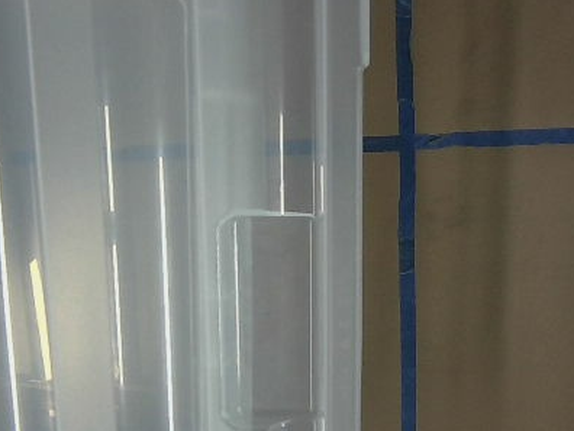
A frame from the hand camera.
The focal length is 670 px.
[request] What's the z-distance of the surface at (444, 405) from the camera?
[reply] About 45 cm.
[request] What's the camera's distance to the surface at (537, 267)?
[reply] About 43 cm.
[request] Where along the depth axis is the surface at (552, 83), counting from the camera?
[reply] About 41 cm.
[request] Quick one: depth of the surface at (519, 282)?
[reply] About 44 cm.
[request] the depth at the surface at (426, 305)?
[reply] About 44 cm.
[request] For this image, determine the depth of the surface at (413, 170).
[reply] About 43 cm.
